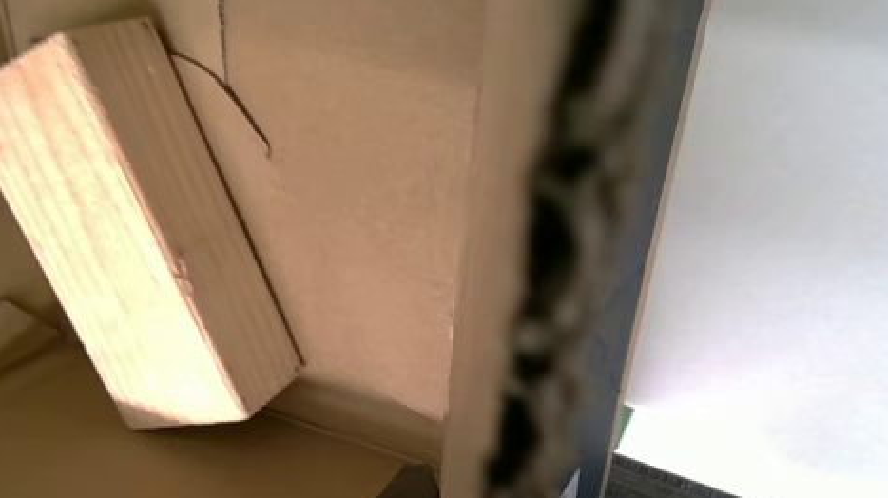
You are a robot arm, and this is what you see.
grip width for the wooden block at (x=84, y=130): 3in
